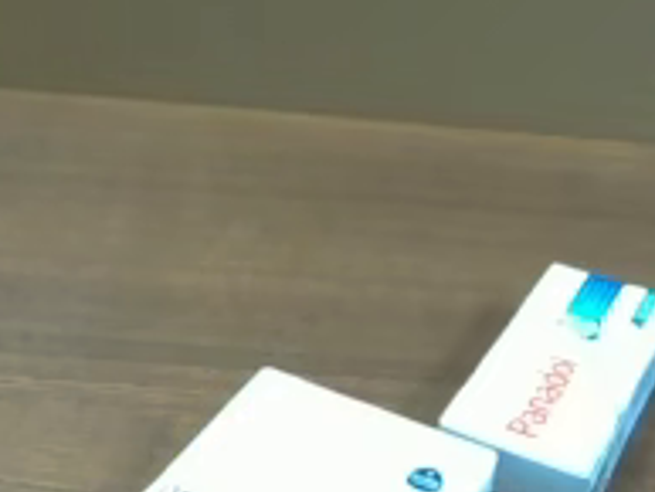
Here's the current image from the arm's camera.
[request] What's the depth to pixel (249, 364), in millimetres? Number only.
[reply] 420
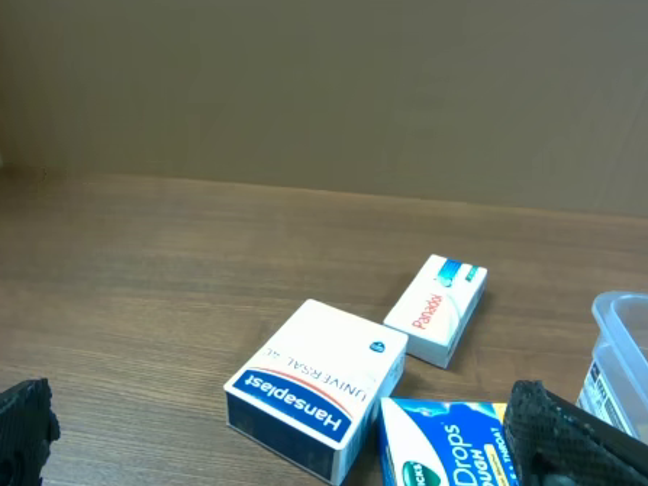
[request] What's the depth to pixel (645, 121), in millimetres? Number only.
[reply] 543
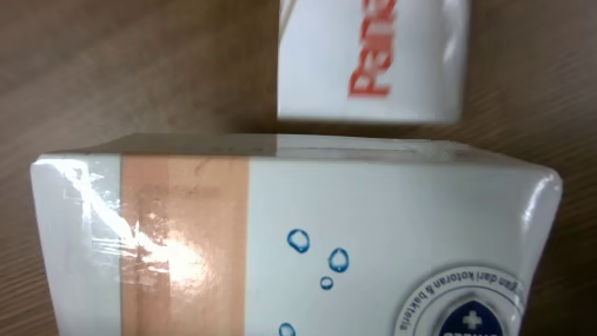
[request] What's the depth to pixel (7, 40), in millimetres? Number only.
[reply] 128
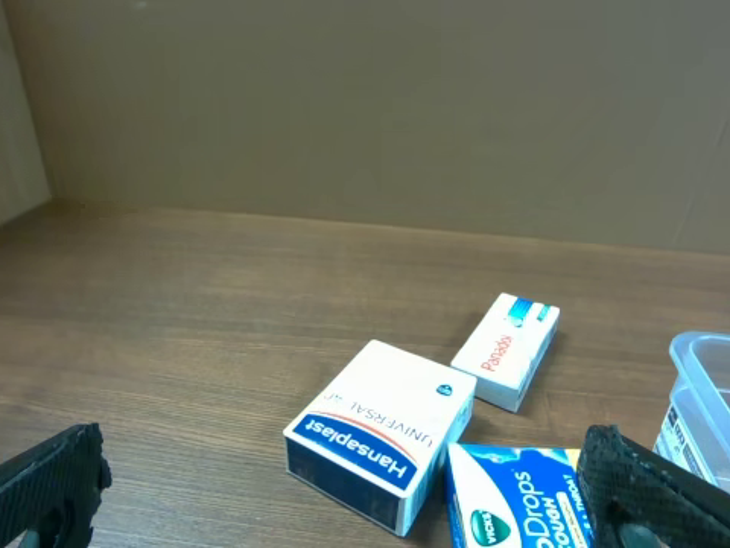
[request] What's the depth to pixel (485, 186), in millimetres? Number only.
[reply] 582
